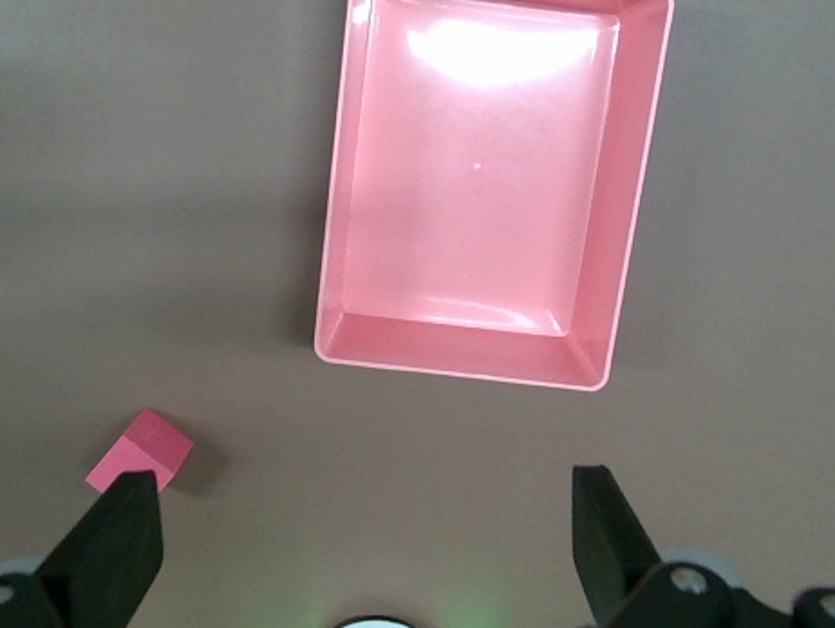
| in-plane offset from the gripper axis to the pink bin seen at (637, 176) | Right by 7.4 inches, up by 2.0 inches. |
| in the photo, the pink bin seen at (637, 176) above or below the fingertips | Above. |
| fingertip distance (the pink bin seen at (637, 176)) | 17.0 inches. |
